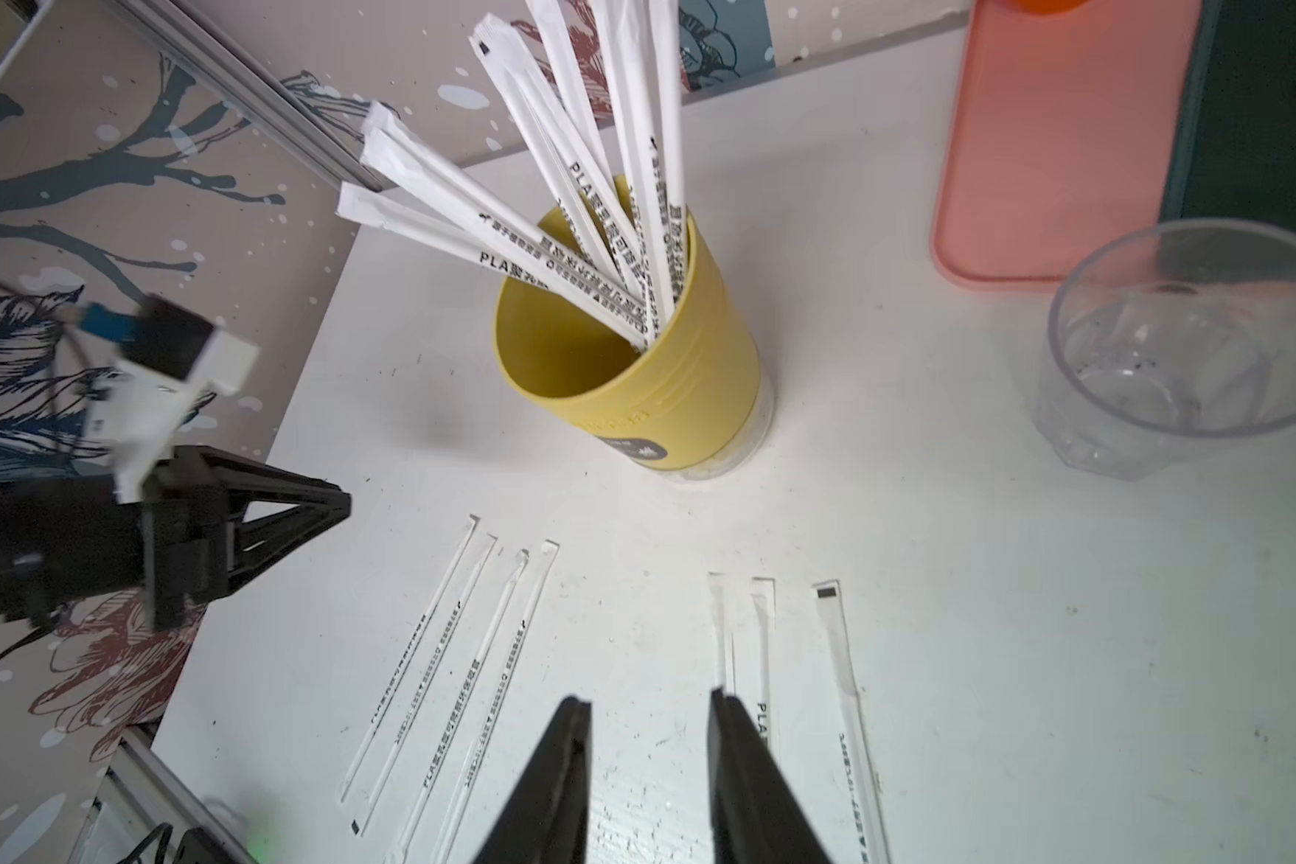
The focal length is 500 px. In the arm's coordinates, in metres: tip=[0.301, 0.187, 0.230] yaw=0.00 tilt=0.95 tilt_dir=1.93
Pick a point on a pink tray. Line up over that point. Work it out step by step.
Pink tray: pixel (1070, 81)
Spot straight below the gripper: (819, 688)
Offset right in the picture ≈ 0.197 m
Offset up in the picture ≈ 0.331 m
Picture right, in the arm's axes = (cos(yaw), sin(yaw)) = (cos(0.00), sin(0.00)) = (1.000, 0.000)
Picture up, in the arm's axes = (-sin(yaw), cos(yaw)) = (0.000, 1.000)
Move = offset right × picture right + offset up × picture up = 0.197 × (1.000, 0.000) + 0.331 × (0.000, 1.000) = (0.197, 0.331) m
Goal = tip + move = (0.301, 0.187) + (0.197, 0.331) = (0.498, 0.518) m
Distance to move = √(0.197² + 0.331²) = 0.385 m
Lined up before moving (within 0.02 m)? 0.385 ≥ 0.02, so no
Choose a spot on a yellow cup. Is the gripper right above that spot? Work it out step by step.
Yellow cup: pixel (677, 403)
Spot straight below the gripper: (819, 688)
Offset right in the picture ≈ -0.035 m
Offset up in the picture ≈ 0.119 m
Picture right, in the arm's axes = (cos(yaw), sin(yaw)) = (cos(0.00), sin(0.00)) = (1.000, 0.000)
Picture up, in the arm's axes = (-sin(yaw), cos(yaw)) = (0.000, 1.000)
Move = offset right × picture right + offset up × picture up = -0.035 × (1.000, 0.000) + 0.119 × (0.000, 1.000) = (-0.035, 0.119) m
Goal = tip + move = (0.301, 0.187) + (-0.035, 0.119) = (0.266, 0.306) m
Distance to move = √((-0.035)² + 0.119²) = 0.124 m
Lined up (within 0.02 m)? 0.124 ≥ 0.02, so no
